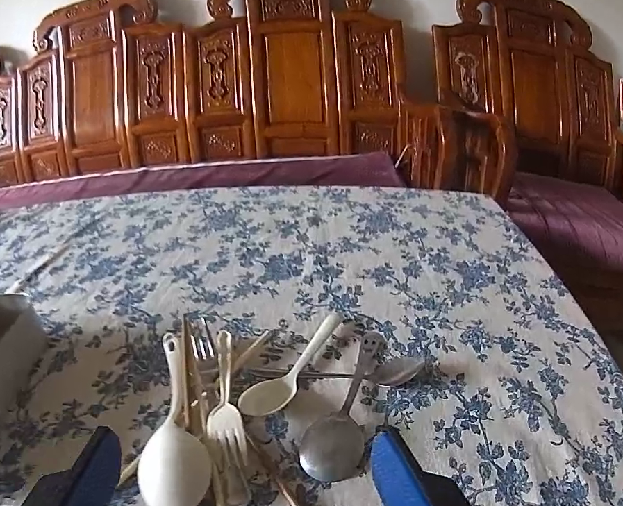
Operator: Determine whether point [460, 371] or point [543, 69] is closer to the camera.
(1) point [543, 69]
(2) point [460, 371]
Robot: 2
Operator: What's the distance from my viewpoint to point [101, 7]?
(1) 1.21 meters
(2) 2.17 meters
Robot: 1
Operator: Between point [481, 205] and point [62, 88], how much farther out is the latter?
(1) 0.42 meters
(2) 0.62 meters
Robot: 2
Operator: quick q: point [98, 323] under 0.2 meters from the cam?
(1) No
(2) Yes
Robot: 1
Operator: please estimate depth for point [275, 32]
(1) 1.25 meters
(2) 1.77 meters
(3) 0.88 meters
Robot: 1
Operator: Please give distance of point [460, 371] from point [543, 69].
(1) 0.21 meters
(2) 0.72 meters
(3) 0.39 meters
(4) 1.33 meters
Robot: 4
